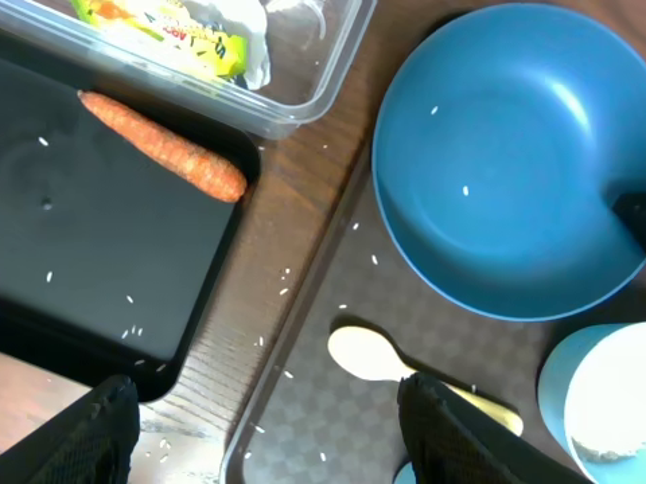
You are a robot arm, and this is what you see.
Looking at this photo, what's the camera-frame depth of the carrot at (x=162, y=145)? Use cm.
Depth: 29.2cm.
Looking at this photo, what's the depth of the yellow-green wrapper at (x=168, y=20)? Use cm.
Depth: 25.5cm.
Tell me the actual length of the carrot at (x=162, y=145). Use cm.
I'd say 13.4cm.
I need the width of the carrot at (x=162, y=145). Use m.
About 0.022m, judging by the image.
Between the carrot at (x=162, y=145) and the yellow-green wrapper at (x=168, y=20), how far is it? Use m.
approx 0.076m
